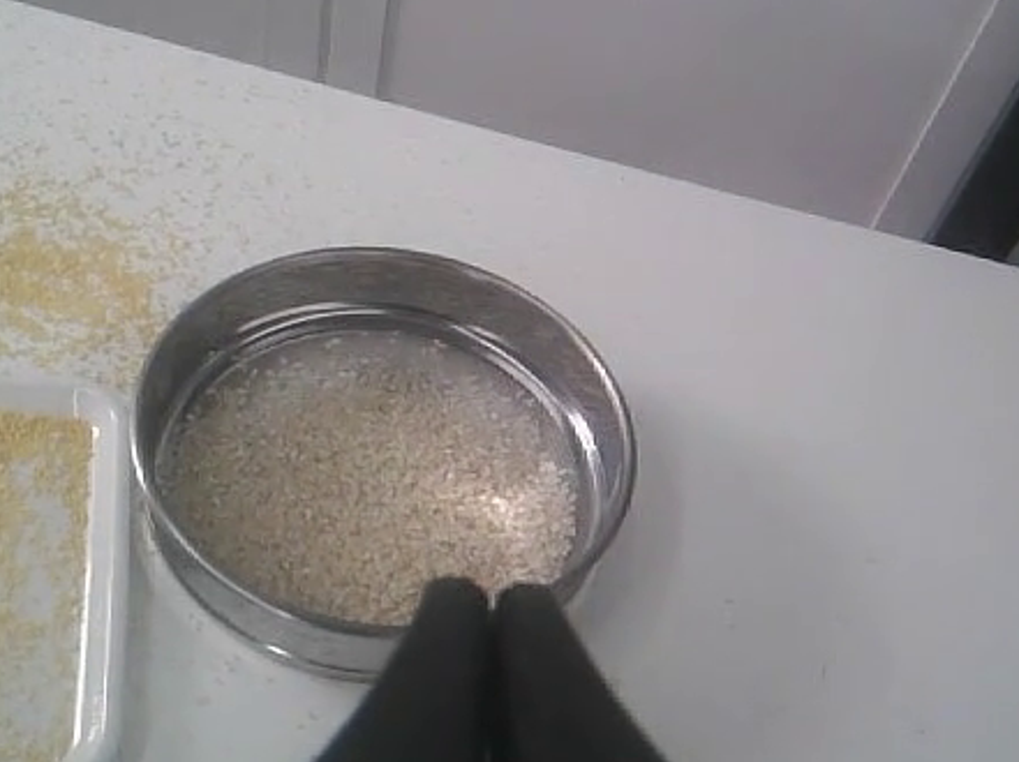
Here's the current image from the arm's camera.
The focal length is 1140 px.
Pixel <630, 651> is 0 millimeters above the table.
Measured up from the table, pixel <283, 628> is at 23 millimeters.
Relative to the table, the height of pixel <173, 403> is 18 millimeters.
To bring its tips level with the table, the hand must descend 301 millimeters.
